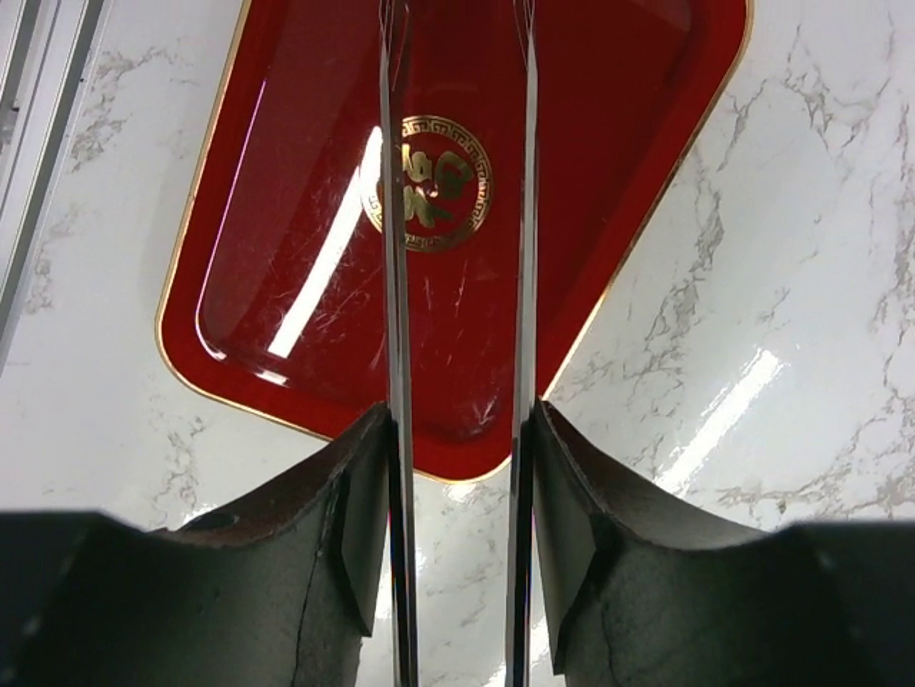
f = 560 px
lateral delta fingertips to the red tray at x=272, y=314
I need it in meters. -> 0.085m left
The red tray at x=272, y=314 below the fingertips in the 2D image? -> no
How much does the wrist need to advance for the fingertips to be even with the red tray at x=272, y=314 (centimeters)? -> about 9.1cm
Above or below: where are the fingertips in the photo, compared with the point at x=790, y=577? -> above
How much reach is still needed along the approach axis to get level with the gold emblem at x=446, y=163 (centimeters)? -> about 12.3cm
